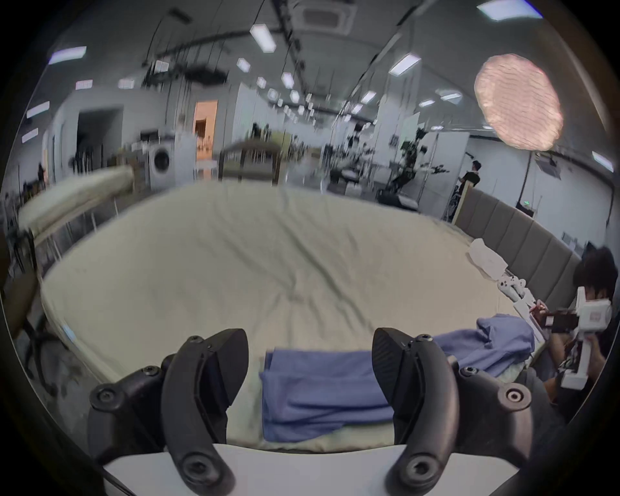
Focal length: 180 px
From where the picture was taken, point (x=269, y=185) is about 1080 mm away.
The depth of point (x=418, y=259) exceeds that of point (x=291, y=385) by 378 mm.
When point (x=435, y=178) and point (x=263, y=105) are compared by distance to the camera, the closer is point (x=435, y=178).
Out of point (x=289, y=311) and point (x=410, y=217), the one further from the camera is point (x=410, y=217).
